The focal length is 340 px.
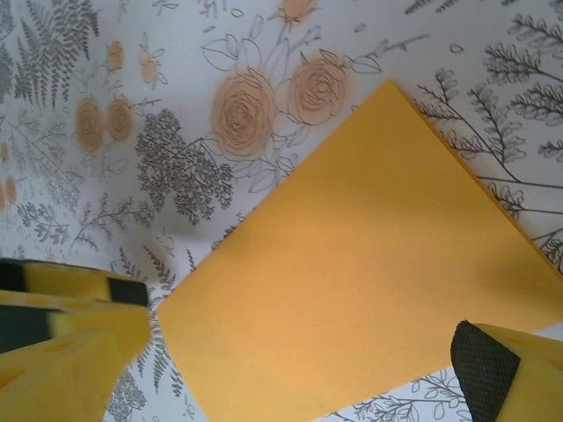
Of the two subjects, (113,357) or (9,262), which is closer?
(113,357)

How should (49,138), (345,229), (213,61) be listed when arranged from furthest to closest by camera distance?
(49,138) > (213,61) > (345,229)

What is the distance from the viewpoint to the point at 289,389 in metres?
0.165

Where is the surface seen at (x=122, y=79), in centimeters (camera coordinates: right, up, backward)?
(-10.3, 8.4, -21.7)

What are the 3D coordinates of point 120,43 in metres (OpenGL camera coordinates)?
(-0.103, 0.106, -0.215)

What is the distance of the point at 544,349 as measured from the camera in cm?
7.3

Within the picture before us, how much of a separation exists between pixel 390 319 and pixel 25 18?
36.6 centimetres

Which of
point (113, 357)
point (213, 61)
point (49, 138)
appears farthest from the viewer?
point (49, 138)

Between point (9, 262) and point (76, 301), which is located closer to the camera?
point (76, 301)

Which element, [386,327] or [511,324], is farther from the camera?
[386,327]

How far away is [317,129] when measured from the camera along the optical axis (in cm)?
14.3

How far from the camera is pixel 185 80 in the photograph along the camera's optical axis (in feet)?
0.605

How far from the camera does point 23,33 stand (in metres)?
0.293

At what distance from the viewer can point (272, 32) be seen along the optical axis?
15.0 cm

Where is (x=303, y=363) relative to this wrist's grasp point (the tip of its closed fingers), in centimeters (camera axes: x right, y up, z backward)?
(0.8, -3.5, -6.5)

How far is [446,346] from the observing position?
0.398 feet

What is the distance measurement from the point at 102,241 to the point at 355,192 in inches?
8.03

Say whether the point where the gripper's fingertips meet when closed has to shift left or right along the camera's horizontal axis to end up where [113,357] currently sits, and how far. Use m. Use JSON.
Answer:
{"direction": "left", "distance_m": 0.047}

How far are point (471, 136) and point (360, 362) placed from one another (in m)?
0.097

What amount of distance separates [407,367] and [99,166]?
23.1 centimetres

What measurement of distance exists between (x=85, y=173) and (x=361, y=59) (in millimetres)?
221

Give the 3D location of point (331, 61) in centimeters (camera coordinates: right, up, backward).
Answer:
(1.9, 5.9, -13.6)

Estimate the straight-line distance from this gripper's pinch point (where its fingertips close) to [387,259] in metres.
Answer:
0.055

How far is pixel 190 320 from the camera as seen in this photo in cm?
20.2

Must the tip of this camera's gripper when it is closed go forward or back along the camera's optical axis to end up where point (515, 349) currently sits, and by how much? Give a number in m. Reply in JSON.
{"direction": "back", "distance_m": 0.020}

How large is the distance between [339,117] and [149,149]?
0.128 m

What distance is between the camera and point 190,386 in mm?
210
